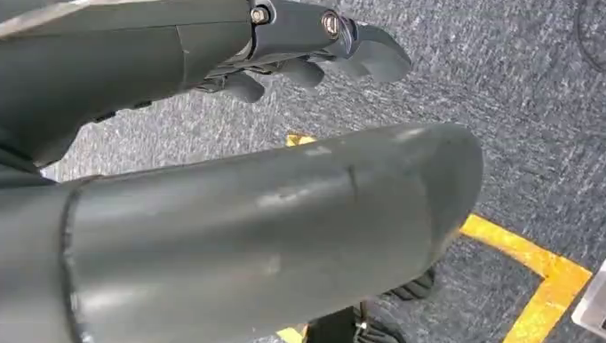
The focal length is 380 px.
> For this image, determine the depth of the point at x=505, y=239.
58.7 cm
> please estimate depth for the point at x=541, y=169
54.5 cm
> Need depth of the point at x=542, y=0 from the camera.
51.1 cm
> how far between the point at x=542, y=0 and the point at x=577, y=331
48.0 cm
